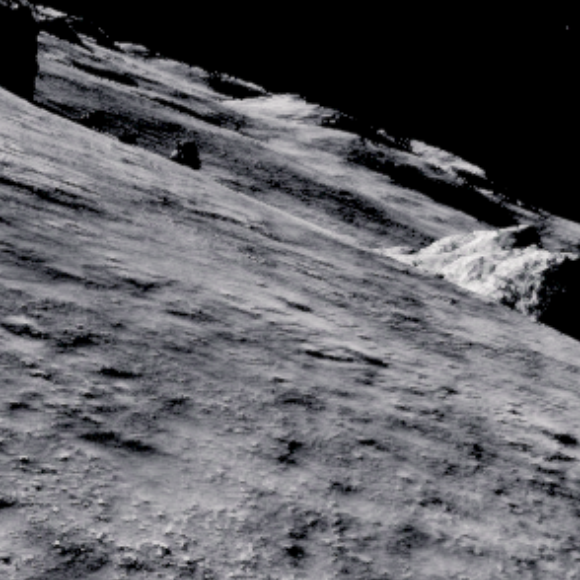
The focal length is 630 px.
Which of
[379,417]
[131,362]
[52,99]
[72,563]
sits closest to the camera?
[72,563]

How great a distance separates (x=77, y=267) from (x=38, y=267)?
1221 millimetres

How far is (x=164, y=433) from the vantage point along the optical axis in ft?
30.5

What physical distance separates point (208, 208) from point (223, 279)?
9.93m

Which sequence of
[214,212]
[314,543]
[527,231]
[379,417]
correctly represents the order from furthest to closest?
[527,231]
[214,212]
[379,417]
[314,543]

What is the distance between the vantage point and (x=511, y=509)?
12773 millimetres

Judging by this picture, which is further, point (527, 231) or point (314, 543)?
point (527, 231)

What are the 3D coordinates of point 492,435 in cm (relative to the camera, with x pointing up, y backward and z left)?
(-348, -1638, -464)

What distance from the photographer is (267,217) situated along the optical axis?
105 ft

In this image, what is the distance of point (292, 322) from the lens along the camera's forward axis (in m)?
17.7

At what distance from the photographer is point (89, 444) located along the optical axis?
319 inches

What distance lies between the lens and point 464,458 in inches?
556

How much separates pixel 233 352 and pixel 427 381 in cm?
664

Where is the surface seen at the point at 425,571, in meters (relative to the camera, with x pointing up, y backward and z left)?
(-3.92, -9.34, -1.78)

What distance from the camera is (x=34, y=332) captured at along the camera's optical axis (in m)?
10.2

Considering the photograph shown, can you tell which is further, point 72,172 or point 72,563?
point 72,172

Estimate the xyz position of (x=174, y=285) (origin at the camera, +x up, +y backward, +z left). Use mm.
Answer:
(130, -16087, 3064)

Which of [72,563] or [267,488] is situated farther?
[267,488]

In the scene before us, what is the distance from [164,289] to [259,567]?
29.4 feet

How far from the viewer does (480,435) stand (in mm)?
16003

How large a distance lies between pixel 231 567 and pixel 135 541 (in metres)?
1.20

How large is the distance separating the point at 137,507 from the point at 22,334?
13.5 ft

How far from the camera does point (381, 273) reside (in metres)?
30.8
